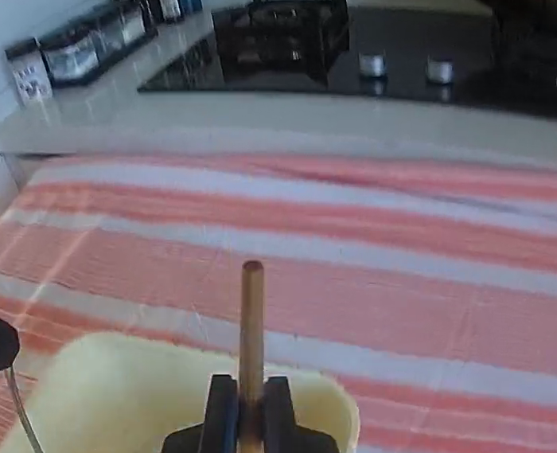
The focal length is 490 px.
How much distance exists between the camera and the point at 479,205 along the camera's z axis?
46.4 centimetres

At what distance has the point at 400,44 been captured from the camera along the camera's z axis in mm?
712

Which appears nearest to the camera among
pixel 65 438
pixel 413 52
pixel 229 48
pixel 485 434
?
pixel 65 438

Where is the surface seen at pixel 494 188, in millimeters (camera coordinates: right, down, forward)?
(214, -40, 452)

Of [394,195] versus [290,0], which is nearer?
[394,195]

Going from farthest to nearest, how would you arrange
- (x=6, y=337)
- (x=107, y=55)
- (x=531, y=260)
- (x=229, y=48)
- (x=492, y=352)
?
(x=107, y=55)
(x=229, y=48)
(x=531, y=260)
(x=492, y=352)
(x=6, y=337)

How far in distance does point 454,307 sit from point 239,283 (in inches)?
7.40

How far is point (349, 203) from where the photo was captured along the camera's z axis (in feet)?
1.60

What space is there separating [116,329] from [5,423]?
0.429 ft

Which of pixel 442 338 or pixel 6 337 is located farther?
pixel 442 338

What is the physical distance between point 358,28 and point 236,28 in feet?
0.70

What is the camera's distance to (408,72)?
24.35 inches

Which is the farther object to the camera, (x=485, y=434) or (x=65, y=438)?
(x=485, y=434)

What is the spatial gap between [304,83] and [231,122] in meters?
0.12

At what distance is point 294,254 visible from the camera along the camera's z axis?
0.45 m

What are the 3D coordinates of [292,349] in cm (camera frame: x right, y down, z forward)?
(1.1, 9.5, 37.2)

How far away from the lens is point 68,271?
47.1 centimetres

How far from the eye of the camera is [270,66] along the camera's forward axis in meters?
0.68

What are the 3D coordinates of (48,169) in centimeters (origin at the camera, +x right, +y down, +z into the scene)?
(-32.1, -8.3, 63.2)

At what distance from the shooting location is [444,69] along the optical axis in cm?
56.5

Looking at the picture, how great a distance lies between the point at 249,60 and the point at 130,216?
0.33m

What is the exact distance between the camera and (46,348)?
15.55 inches

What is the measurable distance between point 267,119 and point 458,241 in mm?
255
